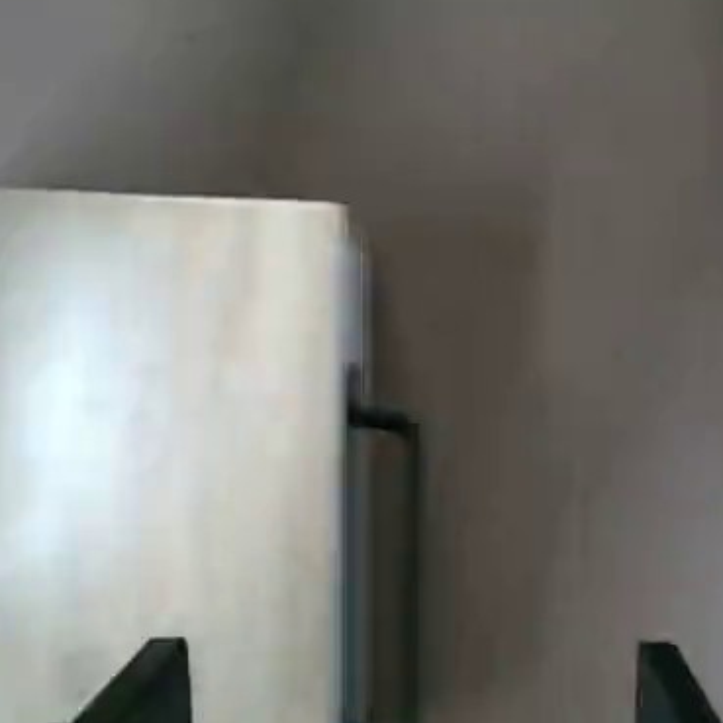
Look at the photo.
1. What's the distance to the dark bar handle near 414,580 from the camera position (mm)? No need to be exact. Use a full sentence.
Looking through the camera, the dark bar handle near 414,580 is about 508 mm away.
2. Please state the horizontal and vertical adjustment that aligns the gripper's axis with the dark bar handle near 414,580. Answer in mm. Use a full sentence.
The in-plane displacement from the gripper axis to the dark bar handle near 414,580 amounts to 27 mm left and 111 mm down.
